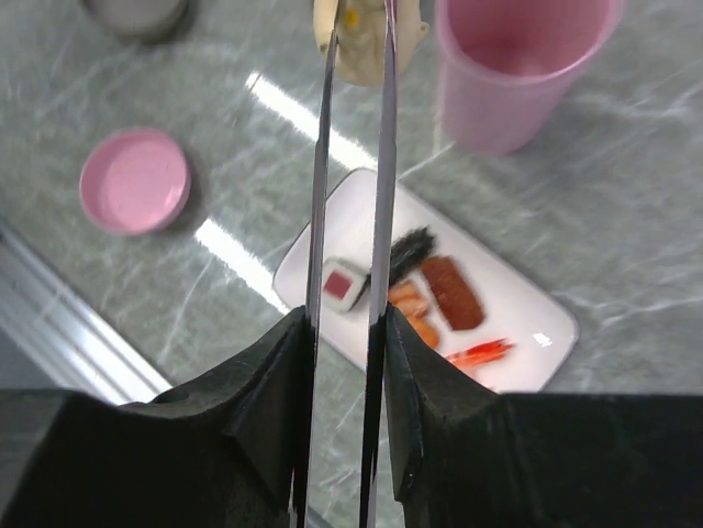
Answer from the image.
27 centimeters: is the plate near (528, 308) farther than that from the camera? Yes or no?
Yes
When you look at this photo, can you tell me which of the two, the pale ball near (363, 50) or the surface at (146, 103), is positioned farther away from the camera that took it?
The surface at (146, 103)
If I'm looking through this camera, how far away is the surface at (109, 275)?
Approximately 47.3 centimeters
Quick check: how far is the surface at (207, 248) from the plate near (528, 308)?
Approximately 32.3 centimeters
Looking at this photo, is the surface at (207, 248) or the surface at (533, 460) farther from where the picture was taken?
The surface at (207, 248)
